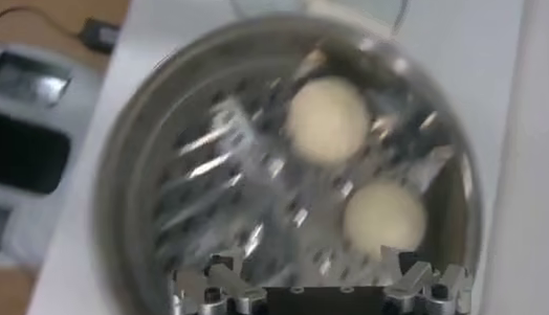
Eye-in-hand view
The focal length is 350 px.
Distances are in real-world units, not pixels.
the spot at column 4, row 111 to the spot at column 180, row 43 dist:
694 millimetres.
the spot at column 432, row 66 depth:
524 millimetres.
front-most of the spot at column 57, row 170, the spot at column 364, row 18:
The spot at column 364, row 18.
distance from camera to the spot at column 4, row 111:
910 millimetres.
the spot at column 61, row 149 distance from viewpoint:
905 millimetres.
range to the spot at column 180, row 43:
483 millimetres.
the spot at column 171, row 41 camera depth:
483 millimetres.
